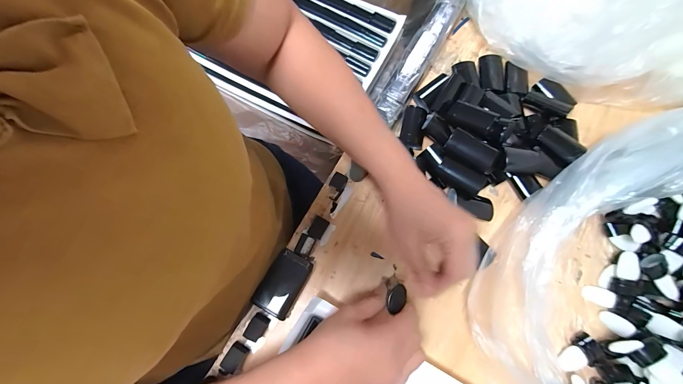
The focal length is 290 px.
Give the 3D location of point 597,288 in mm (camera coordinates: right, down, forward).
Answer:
(317, 120, 363)

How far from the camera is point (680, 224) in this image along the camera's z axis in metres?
0.359

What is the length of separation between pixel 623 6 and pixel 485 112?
16.1 cm

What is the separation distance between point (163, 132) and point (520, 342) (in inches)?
15.93

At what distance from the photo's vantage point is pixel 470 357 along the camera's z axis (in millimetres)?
339

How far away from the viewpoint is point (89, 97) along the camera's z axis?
0.142 m

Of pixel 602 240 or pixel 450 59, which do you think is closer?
pixel 602 240

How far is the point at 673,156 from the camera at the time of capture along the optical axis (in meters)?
0.328

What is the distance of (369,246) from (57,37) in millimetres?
328

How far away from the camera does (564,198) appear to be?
0.347 meters

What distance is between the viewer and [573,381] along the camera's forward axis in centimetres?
32.9

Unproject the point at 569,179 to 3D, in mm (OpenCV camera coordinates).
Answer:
(273, -15, 353)

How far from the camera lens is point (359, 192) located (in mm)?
399

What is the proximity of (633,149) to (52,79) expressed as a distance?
51.5 centimetres

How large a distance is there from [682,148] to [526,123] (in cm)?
15.6

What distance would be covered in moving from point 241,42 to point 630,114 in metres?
0.547

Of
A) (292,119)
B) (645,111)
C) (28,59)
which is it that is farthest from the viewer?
(292,119)

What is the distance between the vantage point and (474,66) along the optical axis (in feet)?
1.409

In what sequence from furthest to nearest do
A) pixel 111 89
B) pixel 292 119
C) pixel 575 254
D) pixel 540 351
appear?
pixel 292 119
pixel 575 254
pixel 540 351
pixel 111 89

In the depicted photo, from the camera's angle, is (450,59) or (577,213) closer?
(577,213)

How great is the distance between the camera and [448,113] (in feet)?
1.312

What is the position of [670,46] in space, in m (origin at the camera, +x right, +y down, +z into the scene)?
(0.409, -0.181, 0.365)

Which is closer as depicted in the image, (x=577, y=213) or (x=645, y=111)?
(x=577, y=213)
